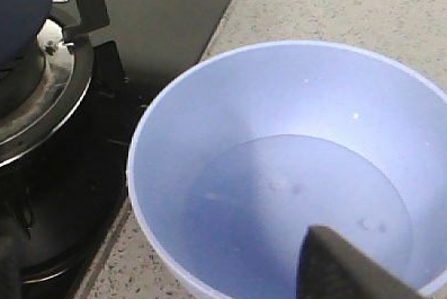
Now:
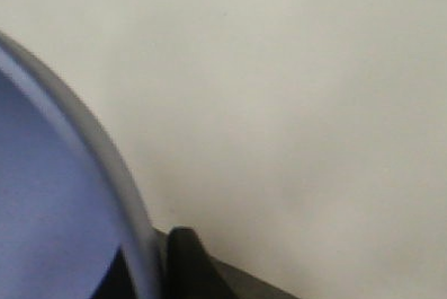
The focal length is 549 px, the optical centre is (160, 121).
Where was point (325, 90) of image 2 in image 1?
out of view
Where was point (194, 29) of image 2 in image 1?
out of view
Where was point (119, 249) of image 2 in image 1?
on the gripper
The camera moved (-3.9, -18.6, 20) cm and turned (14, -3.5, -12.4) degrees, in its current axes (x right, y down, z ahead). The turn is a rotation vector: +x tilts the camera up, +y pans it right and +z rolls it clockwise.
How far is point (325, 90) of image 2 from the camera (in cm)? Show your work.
Same point in image 1: out of view, so can't triangulate
Depth ~ 31.4 cm
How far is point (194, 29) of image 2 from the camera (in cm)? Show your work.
Same point in image 1: out of view, so can't triangulate
Depth ~ 34.3 cm
